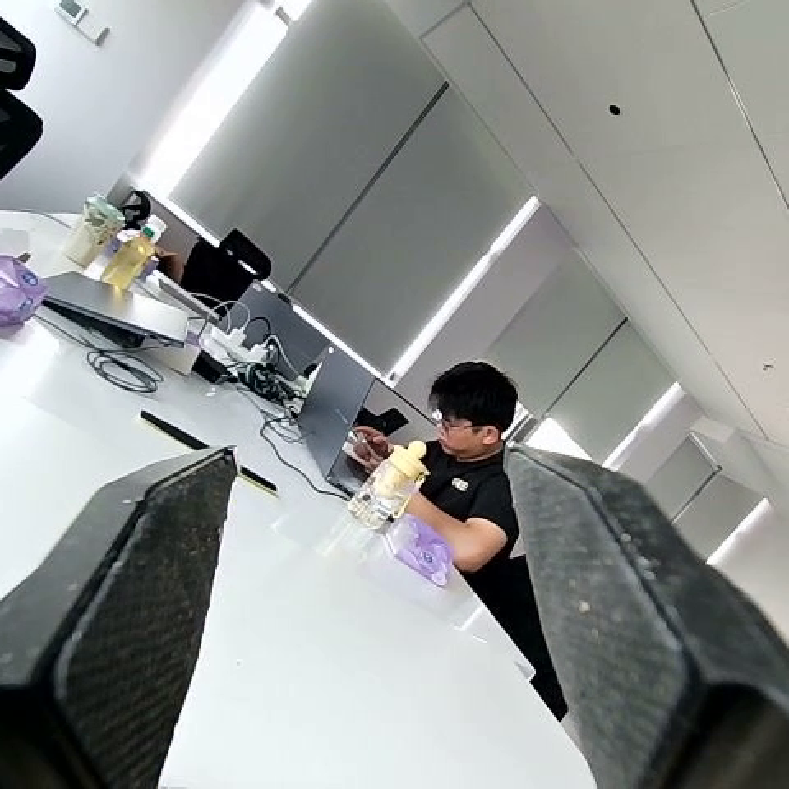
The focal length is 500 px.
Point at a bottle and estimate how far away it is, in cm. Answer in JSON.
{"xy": [383, 493], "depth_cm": 89.7}
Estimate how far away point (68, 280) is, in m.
0.87
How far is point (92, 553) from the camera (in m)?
0.06
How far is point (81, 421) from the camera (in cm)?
51.6
